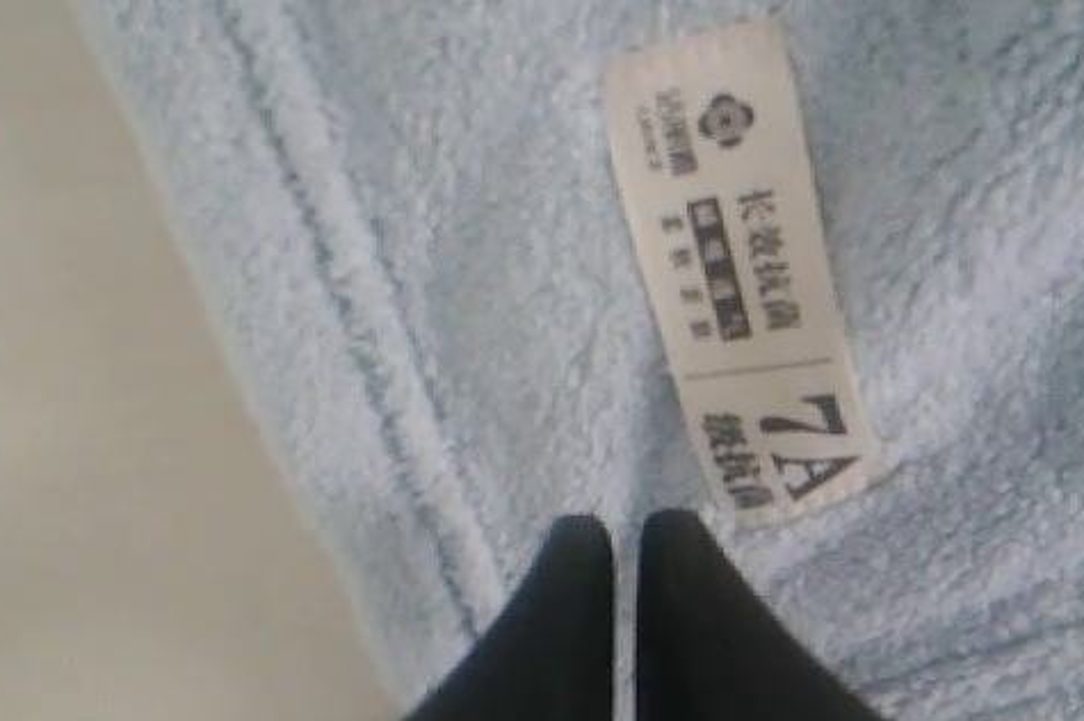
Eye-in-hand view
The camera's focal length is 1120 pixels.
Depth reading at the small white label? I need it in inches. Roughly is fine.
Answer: 5 inches
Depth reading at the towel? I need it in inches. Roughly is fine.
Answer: 4 inches
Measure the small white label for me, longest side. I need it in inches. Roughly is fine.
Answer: 2 inches
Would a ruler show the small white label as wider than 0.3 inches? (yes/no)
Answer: yes
